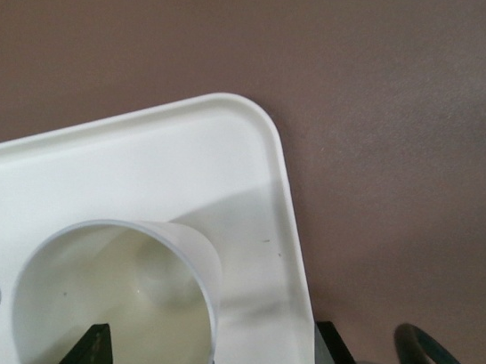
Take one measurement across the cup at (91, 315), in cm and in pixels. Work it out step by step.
True span ≈ 7.5 cm
Edges: (14, 312), (216, 322)
Span in pixels = √((216 - 14)² + (322 - 312)²) = 202 px
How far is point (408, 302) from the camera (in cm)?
19.2
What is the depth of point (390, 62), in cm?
18.7
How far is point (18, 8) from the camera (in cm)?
20.9
